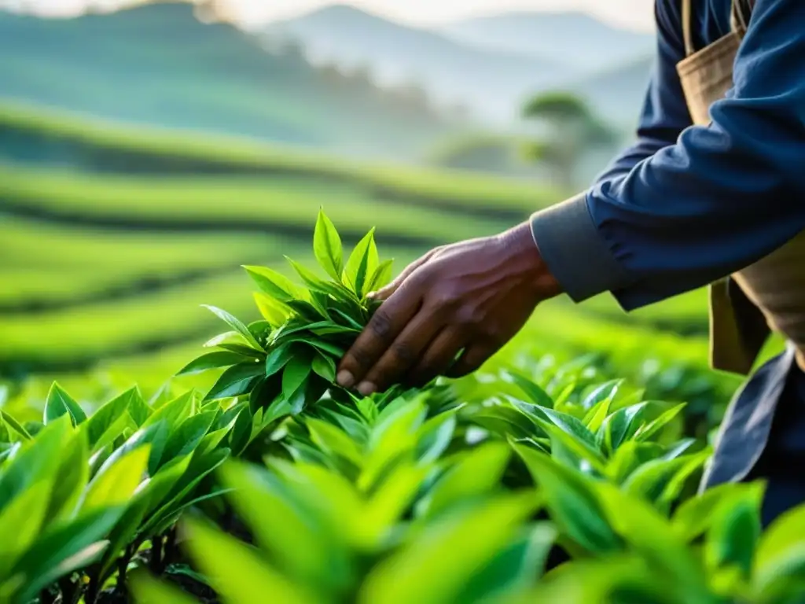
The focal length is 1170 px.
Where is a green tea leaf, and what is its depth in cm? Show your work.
Position in the image: (571, 502)
Endpoints: (521, 445), (611, 550)
Size in the image = √((611 - 521)² + (550 - 445)²) = 138 px
Actual size ≈ 8.5 cm
Depth = focal length · actual size / size in the image = 1170 · 8.5 / 138 = 72.1 cm
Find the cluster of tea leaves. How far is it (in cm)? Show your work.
Position in the image: (297, 327)
Endpoints: (225, 398), (374, 241)
Size in the image = √((374 - 225)² + (398 - 241)²) = 216 px
Actual size ≈ 18.9 cm
Depth = focal length · actual size / size in the image = 1170 · 18.9 / 216 = 102.4 cm
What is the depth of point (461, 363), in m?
1.101
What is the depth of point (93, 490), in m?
0.758
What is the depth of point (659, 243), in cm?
106.9
